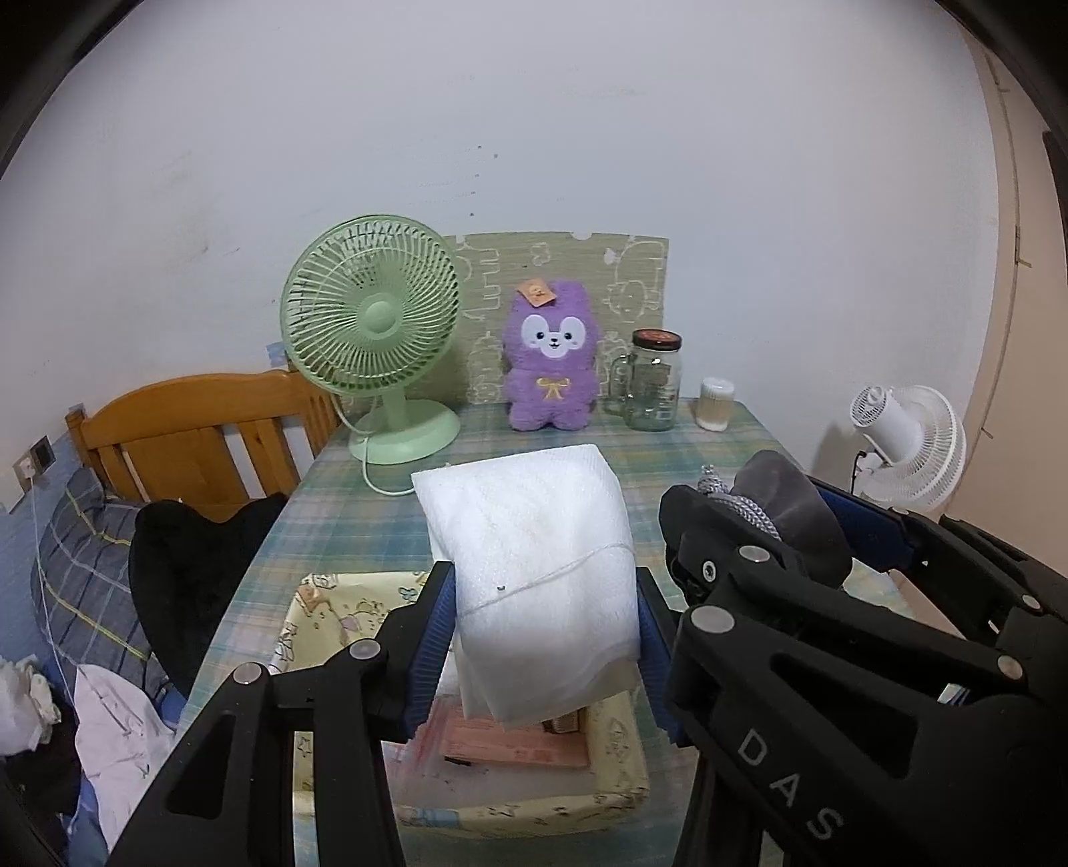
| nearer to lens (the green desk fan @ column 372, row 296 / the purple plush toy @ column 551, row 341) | The green desk fan |
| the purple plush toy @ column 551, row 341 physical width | 12.8 cm |
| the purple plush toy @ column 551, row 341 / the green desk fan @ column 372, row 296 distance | 26.0 cm |
